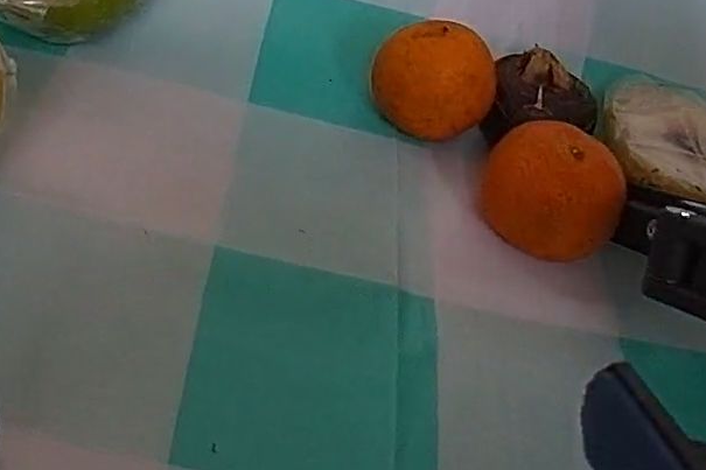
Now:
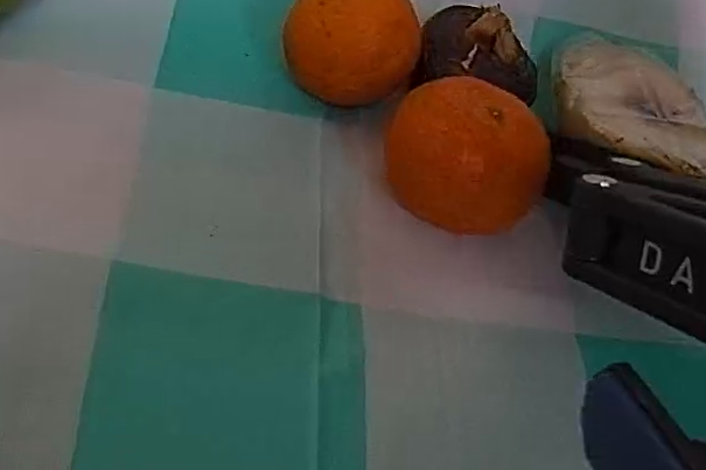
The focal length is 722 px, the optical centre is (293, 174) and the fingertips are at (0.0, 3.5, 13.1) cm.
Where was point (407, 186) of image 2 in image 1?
[496, 213]
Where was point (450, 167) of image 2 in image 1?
[535, 198]
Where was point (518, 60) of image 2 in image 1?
[579, 97]
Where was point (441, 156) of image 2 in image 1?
[528, 189]
